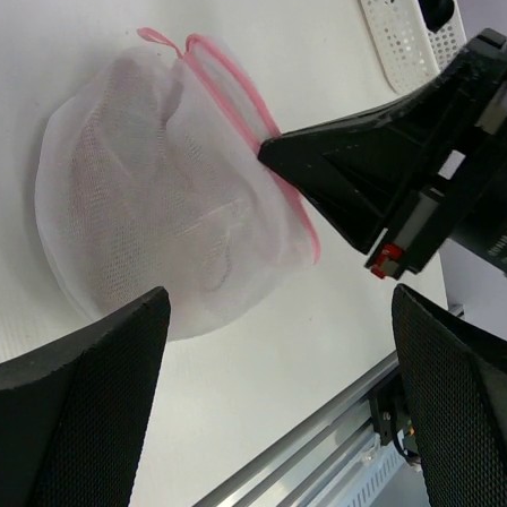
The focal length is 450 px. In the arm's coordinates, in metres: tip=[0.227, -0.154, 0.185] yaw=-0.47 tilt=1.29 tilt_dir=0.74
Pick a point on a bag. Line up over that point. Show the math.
Bag: at (151, 224)
Going straight down, the gripper lands at: (45, 316)
Offset right in the picture ≈ 0.026 m
Offset up in the picture ≈ 0.050 m
Picture right, in the arm's axes = (cos(yaw), sin(yaw)) = (cos(-0.47), sin(-0.47)) = (0.892, -0.453)
Picture up, in the arm's axes = (-sin(yaw), cos(yaw)) = (0.453, 0.892)
Move = offset right × picture right + offset up × picture up = 0.026 × (0.892, -0.453) + 0.050 × (0.453, 0.892) = (0.046, 0.033) m
Target = tip + move = (0.227, -0.154) + (0.046, 0.033) = (0.273, -0.121) m
Distance to move = √(0.046² + 0.033²) = 0.057 m
Lined up already (within 0.02 m)? 0.057 ≥ 0.02, so no
